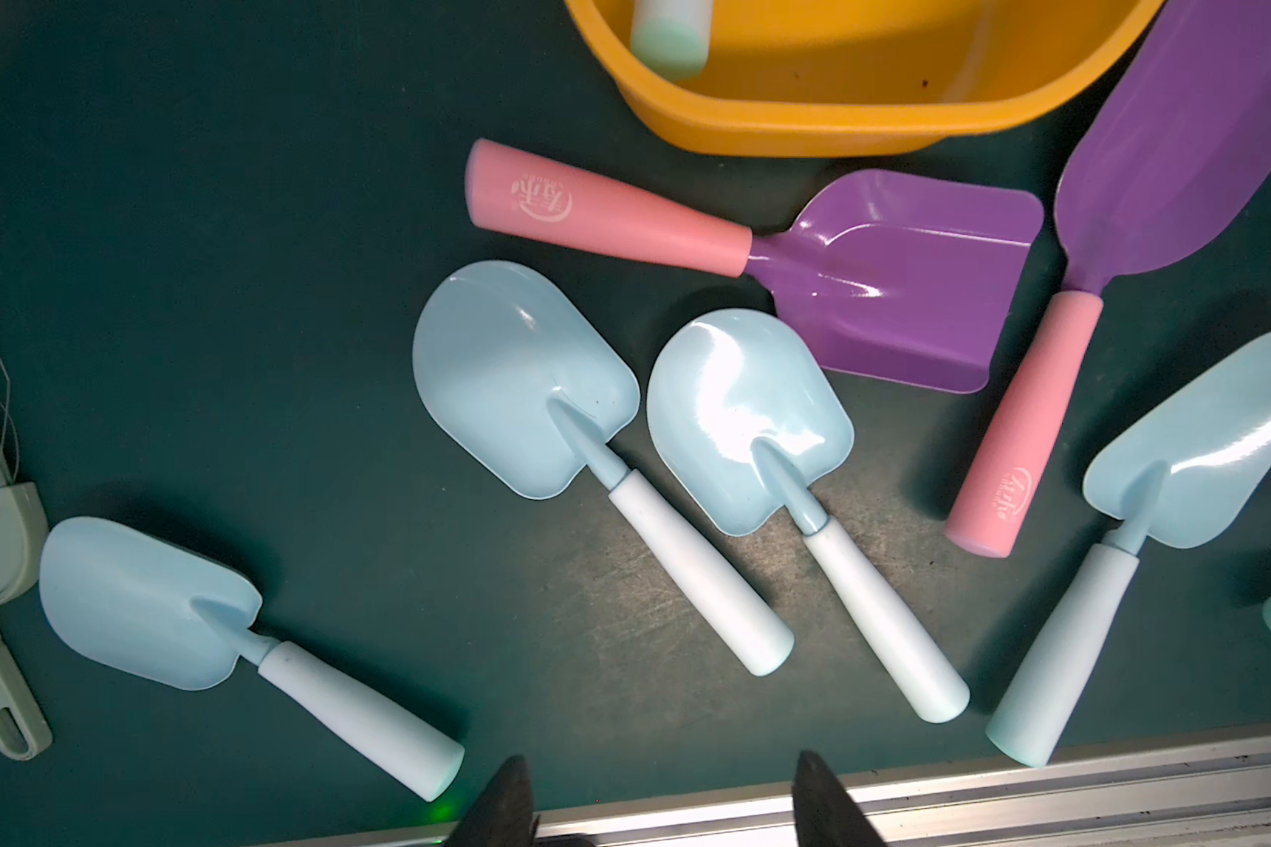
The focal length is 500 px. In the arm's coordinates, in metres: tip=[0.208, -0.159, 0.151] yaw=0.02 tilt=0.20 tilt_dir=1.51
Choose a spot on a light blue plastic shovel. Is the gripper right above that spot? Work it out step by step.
Light blue plastic shovel: pixel (752, 429)
Spot straight below the gripper: (659, 505)
Offset right in the picture ≈ 0.040 m
Offset up in the picture ≈ 0.030 m
Picture right, in the arm's axes = (cos(yaw), sin(yaw)) = (cos(0.02), sin(0.02)) = (1.000, 0.020)
Picture up, in the arm's axes = (-sin(yaw), cos(yaw)) = (-0.020, 1.000)
Move = offset right · picture right + offset up · picture up = 0.040 · (1.000, 0.020) + 0.030 · (-0.020, 1.000) = (0.039, 0.031) m
Target = tip + move = (0.208, -0.159) + (0.039, 0.031) = (0.247, -0.128) m
Length of the move = √(0.039² + 0.031²) = 0.050 m
Lined up (within 0.02 m)? 0.050 ≥ 0.02, so no
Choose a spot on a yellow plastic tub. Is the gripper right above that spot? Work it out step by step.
Yellow plastic tub: pixel (826, 78)
Spot straight below the gripper: (659, 505)
Offset right in the picture ≈ 0.063 m
Offset up in the picture ≈ 0.154 m
Picture right, in the arm's axes = (cos(yaw), sin(yaw)) = (cos(0.02), sin(0.02)) = (1.000, 0.020)
Picture up, in the arm's axes = (-sin(yaw), cos(yaw)) = (-0.020, 1.000)
Move = offset right · picture right + offset up · picture up = 0.063 · (1.000, 0.020) + 0.154 · (-0.020, 1.000) = (0.060, 0.155) m
Target = tip + move = (0.208, -0.159) + (0.060, 0.155) = (0.268, -0.004) m
Length of the move = √(0.060² + 0.155²) = 0.166 m
Lined up (within 0.02 m)? 0.166 ≥ 0.02, so no
